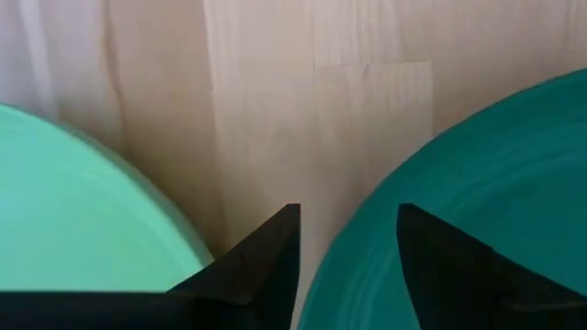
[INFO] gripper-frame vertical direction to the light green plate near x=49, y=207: down
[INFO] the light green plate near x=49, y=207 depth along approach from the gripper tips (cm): 7.5
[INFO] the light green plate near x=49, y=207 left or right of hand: left
